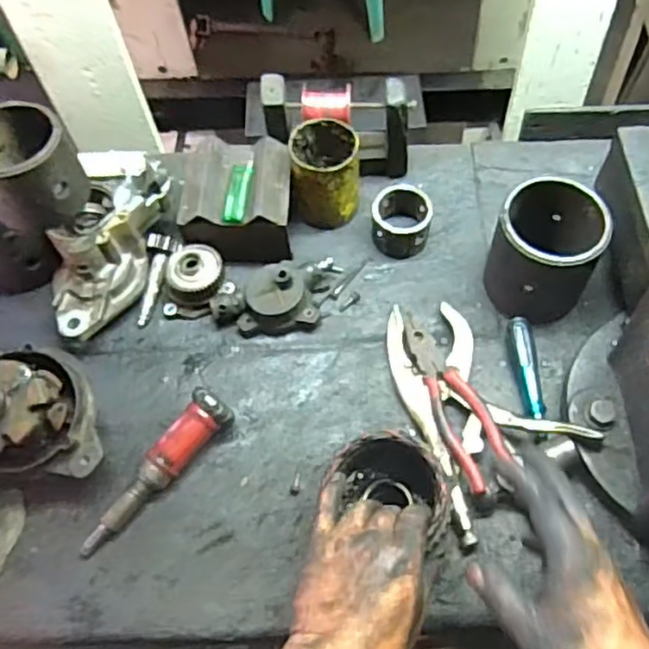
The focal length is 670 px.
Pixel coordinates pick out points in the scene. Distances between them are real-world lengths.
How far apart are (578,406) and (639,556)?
14.7cm

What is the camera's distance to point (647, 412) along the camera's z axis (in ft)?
1.910

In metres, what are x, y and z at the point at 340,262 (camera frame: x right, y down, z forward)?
(0.021, -0.074, 0.791)

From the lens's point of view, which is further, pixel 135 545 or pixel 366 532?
pixel 135 545

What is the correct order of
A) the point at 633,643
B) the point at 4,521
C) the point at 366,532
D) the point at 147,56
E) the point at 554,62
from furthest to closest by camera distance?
the point at 147,56 > the point at 554,62 > the point at 4,521 > the point at 366,532 > the point at 633,643

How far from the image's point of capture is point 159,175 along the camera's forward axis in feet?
2.463

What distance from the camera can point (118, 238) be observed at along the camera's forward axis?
0.738m

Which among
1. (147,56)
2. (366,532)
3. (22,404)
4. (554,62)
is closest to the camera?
(366,532)

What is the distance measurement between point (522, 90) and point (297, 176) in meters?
0.406

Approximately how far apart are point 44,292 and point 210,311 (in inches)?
8.01

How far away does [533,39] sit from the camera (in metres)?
0.866

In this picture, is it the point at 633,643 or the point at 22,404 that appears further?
the point at 22,404

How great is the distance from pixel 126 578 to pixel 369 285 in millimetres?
391

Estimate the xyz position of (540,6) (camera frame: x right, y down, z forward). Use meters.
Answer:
(0.276, -0.405, 0.817)

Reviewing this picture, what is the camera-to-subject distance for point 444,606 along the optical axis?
60.1 cm

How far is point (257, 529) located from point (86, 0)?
2.182 ft

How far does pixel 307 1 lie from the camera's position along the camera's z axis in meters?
2.344

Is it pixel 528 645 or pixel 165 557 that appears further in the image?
pixel 165 557

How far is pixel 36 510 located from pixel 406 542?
0.403 metres

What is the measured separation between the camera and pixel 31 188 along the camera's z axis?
0.608 metres

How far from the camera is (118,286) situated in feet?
2.485

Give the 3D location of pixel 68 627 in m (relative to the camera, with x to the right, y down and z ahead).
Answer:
(-0.229, 0.274, 0.633)

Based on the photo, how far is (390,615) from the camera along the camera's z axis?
462 millimetres
